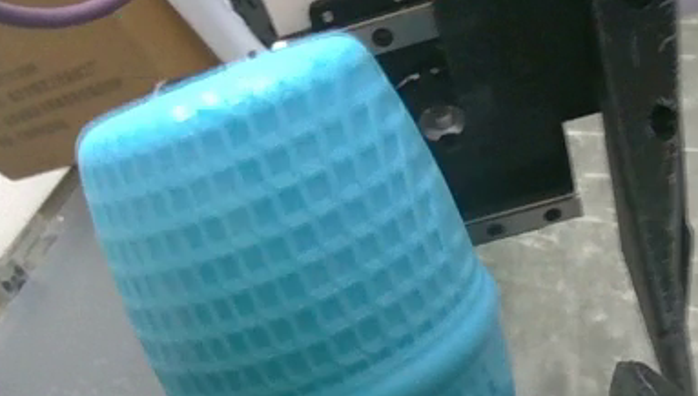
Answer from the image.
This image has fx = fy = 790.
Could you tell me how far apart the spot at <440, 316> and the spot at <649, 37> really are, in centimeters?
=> Around 12.9 cm.
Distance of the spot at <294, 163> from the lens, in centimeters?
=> 8.8 cm.
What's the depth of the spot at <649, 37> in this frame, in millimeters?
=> About 193 mm.
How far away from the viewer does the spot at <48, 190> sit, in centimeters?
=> Close to 104.9 cm.
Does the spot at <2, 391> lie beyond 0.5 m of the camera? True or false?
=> true
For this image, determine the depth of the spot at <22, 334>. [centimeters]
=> The camera is 78.1 cm from the spot at <22, 334>.
